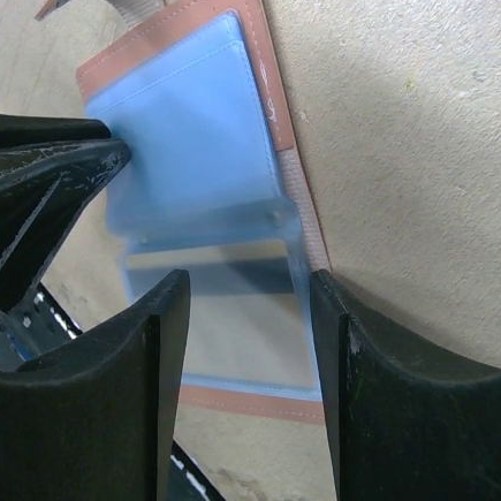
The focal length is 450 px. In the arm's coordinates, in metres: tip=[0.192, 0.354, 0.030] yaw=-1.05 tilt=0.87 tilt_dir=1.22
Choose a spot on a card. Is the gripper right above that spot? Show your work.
Card: at (222, 288)
Going straight down, the gripper lands at: (273, 267)
Offset right in the picture ≈ -0.025 m
Offset up in the picture ≈ -0.015 m
Picture right, in the arm's axes = (cos(yaw), sin(yaw)) = (cos(-1.05), sin(-1.05)) = (0.498, -0.867)
Picture up, in the arm's axes = (-sin(yaw), cos(yaw)) = (0.867, 0.498)
Move = offset right × picture right + offset up × picture up = -0.025 × (0.498, -0.867) + (-0.015) × (0.867, 0.498) = (-0.025, 0.014) m
New position = tip + move = (0.192, 0.354) + (-0.025, 0.014) = (0.167, 0.368) m
Distance to move = √((-0.025)² + 0.014²) = 0.029 m
Lined up (within 0.02 m)? 0.029 ≥ 0.02, so no
